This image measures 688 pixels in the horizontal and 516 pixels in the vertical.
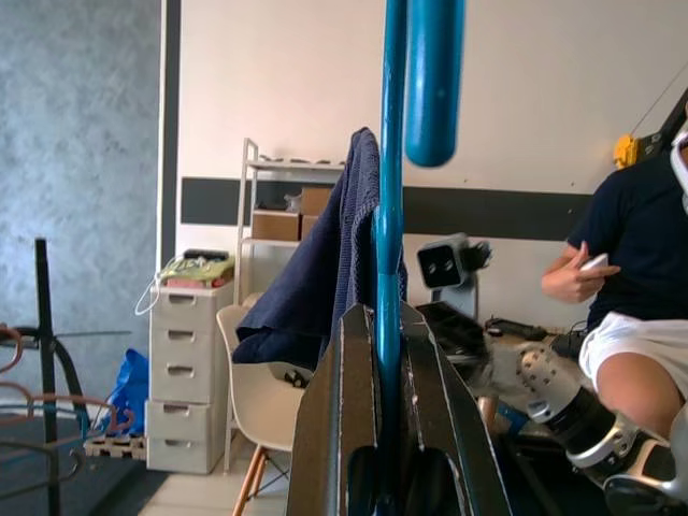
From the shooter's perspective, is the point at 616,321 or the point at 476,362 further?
the point at 616,321

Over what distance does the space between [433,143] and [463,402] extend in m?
0.04

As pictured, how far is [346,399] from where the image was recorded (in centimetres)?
6.9

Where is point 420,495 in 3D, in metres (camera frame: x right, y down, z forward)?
(0.011, 0.035, 0.064)

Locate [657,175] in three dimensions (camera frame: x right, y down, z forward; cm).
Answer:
(69.1, -17.5, 98.5)

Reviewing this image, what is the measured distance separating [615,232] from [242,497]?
3.955 feet

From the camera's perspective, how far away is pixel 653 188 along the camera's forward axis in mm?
984

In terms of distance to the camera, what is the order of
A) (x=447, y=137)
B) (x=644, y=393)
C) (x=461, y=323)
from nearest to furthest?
(x=447, y=137) < (x=461, y=323) < (x=644, y=393)

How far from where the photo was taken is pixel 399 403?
0.07 metres

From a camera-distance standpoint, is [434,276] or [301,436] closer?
[301,436]

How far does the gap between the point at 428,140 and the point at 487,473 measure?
49 millimetres

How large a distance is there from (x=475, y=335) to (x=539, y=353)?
67 millimetres

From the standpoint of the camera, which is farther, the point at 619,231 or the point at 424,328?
the point at 619,231

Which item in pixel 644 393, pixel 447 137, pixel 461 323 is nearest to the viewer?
pixel 447 137

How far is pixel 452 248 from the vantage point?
371 millimetres

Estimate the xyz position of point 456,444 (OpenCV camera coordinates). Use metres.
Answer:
(0.016, 0.028, 0.064)

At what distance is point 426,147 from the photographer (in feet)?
0.22

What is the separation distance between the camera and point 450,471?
61 mm

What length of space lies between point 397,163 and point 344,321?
3.2 centimetres

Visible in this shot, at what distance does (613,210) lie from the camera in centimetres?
102.0

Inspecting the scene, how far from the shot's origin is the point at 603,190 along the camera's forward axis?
1.05 meters

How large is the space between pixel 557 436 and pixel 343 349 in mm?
381

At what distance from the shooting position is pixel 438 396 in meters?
0.07
